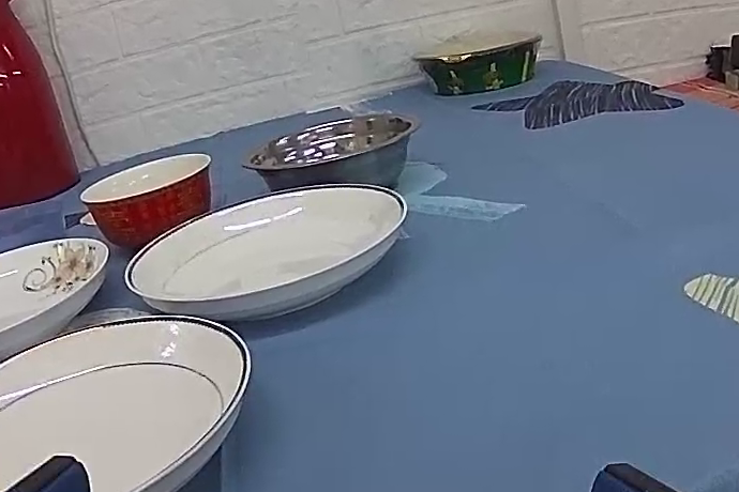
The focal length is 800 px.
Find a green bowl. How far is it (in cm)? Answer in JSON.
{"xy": [479, 61], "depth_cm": 90.5}
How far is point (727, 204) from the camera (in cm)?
45.3
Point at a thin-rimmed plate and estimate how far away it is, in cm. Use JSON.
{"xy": [270, 248], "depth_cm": 53.1}
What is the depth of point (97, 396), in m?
0.380
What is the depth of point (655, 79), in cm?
110.3
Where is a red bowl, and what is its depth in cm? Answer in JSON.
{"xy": [149, 200], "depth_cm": 57.3}
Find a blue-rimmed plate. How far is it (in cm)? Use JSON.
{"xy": [72, 419], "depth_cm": 36.4}
